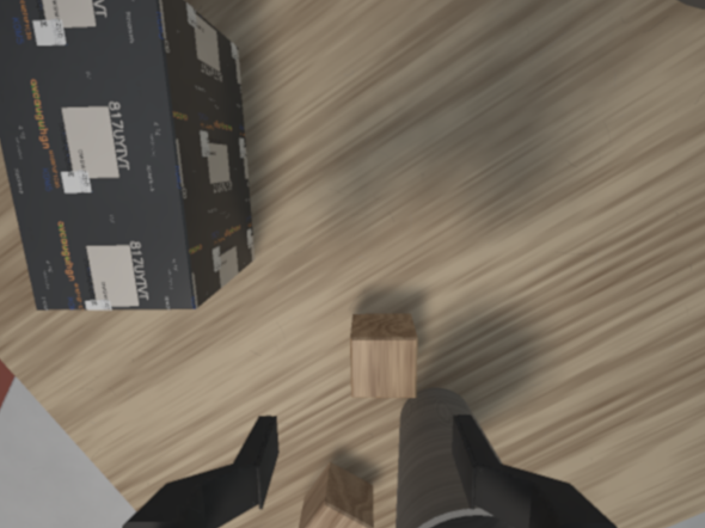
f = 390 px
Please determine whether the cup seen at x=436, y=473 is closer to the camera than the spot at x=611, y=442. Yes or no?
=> yes
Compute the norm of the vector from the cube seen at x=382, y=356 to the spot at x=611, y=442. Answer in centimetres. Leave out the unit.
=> 17.4
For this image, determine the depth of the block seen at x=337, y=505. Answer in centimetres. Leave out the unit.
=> 24.2
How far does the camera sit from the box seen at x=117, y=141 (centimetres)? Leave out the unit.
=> 14.2
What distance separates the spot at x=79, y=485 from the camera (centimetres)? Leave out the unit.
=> 28.7
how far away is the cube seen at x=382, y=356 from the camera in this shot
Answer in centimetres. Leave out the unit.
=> 21.2
